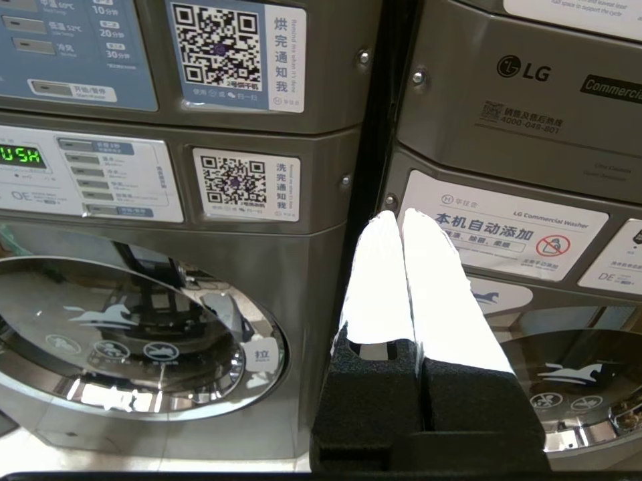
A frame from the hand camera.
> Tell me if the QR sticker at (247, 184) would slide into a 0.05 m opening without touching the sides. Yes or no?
No
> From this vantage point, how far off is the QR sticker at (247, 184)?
Approx. 17.3 in
